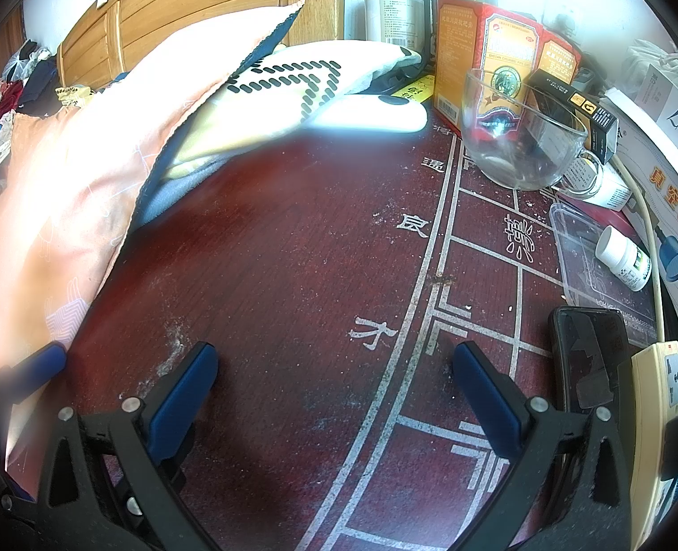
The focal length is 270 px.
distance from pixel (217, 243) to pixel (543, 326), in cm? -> roughly 20.3 centimetres
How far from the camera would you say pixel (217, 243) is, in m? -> Roughly 0.152 metres from the viewpoint.
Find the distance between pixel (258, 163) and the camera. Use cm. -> About 19.9 centimetres.
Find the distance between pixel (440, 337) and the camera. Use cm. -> It's roughly 12.4 centimetres from the lens.
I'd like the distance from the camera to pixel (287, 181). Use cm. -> About 18.6 centimetres.
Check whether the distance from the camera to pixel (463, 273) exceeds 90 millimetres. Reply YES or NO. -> YES
